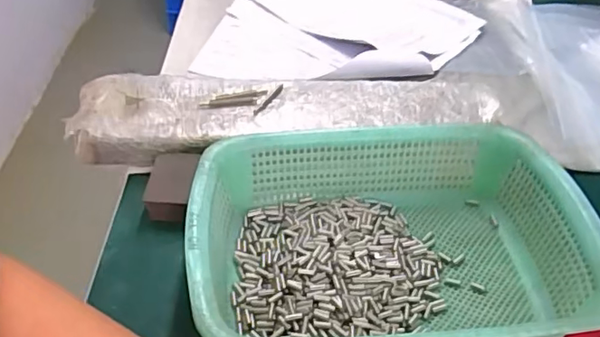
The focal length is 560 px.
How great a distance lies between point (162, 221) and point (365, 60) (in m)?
0.322

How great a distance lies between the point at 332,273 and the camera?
444mm

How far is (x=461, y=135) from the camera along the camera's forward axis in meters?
0.512

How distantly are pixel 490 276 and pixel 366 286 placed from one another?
0.111 meters

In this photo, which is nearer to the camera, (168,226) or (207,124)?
(168,226)

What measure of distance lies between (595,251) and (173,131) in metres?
0.379

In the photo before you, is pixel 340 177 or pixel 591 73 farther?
pixel 591 73

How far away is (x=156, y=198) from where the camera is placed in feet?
1.639

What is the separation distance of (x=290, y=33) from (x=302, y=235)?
1.249ft

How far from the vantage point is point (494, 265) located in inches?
18.98

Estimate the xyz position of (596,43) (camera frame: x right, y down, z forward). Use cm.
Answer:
(39.4, -16.5, 76.2)

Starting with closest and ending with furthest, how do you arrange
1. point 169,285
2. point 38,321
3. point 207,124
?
point 38,321
point 169,285
point 207,124

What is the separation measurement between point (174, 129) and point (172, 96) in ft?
0.180

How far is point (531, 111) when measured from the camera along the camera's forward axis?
2.205 ft

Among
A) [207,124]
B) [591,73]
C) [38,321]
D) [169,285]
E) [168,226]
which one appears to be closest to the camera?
[38,321]

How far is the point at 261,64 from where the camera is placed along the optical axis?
71.8 centimetres

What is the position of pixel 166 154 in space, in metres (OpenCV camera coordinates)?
(-0.129, -0.013, 0.546)

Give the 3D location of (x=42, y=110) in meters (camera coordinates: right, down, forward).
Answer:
(-0.876, -0.195, 1.919)

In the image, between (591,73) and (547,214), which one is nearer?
(547,214)

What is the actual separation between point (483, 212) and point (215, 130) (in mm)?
268

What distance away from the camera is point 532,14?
2.791 ft

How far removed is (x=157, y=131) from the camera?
1.799ft

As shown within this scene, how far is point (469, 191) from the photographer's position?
0.538 meters
